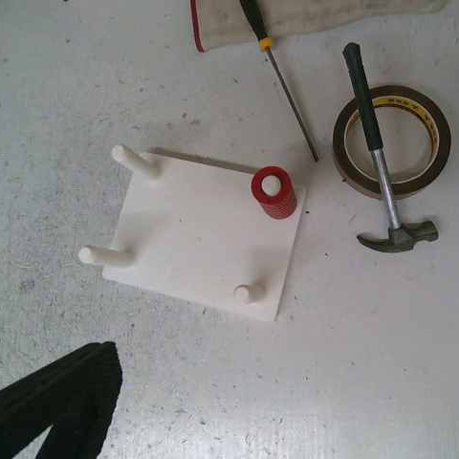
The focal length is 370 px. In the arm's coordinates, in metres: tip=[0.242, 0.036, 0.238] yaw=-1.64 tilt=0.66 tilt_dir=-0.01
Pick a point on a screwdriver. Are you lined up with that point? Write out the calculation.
Screwdriver: pixel (250, 14)
Spot straight below the gripper: (305, 318)
Error right in the image ~ -0.047 m
Error up in the image ~ 0.272 m
Image right, in the arm's axes = (cos(yaw), sin(yaw)) = (cos(-1.64), sin(-1.64)) = (-0.069, -0.998)
Image up, in the arm's axes = (-sin(yaw), cos(yaw)) = (0.998, -0.069)
Move = error right * image right + error up * image up = -0.047 * (-0.069, -0.998) + 0.272 * (0.998, -0.069) = (0.275, 0.028) m
New position = tip + move = (0.242, 0.036) + (0.275, 0.028) = (0.517, 0.064) m
Distance to move = sqrt(0.275**2 + 0.028**2) = 0.276 m
Lined up (within 0.02 m)? 0.276 >= 0.02, so no
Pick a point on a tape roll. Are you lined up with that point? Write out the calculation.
Tape roll: pixel (394, 96)
Spot straight below the gripper: (305, 318)
Error right in the image ~ 0.082 m
Error up in the image ~ 0.191 m
Image right, in the arm's axes = (cos(yaw), sin(yaw)) = (cos(-1.64), sin(-1.64)) = (-0.069, -0.998)
Image up, in the arm's axes = (-sin(yaw), cos(yaw)) = (0.998, -0.069)
Move = error right * image right + error up * image up = 0.082 * (-0.069, -0.998) + 0.191 * (0.998, -0.069) = (0.185, -0.095) m
New position = tip + move = (0.242, 0.036) + (0.185, -0.095) = (0.427, -0.059) m
Distance to move = sqrt(0.185**2 + (-0.095)**2) = 0.208 m
Lined up (within 0.02 m)? 0.208 >= 0.02, so no
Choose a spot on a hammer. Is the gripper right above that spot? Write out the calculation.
Hammer: pixel (404, 234)
Spot straight below the gripper: (305, 318)
Error right in the image ~ 0.084 m
Error up in the image ~ 0.068 m
Image right, in the arm's axes = (cos(yaw), sin(yaw)) = (cos(-1.64), sin(-1.64)) = (-0.069, -0.998)
Image up, in the arm's axes = (-sin(yaw), cos(yaw)) = (0.998, -0.069)
Move = error right * image right + error up * image up = 0.084 * (-0.069, -0.998) + 0.068 * (0.998, -0.069) = (0.062, -0.089) m
New position = tip + move = (0.242, 0.036) + (0.062, -0.089) = (0.304, -0.053) m
Distance to move = sqrt(0.062**2 + (-0.089)**2) = 0.108 m
Lined up (within 0.02 m)? 0.108 >= 0.02, so no
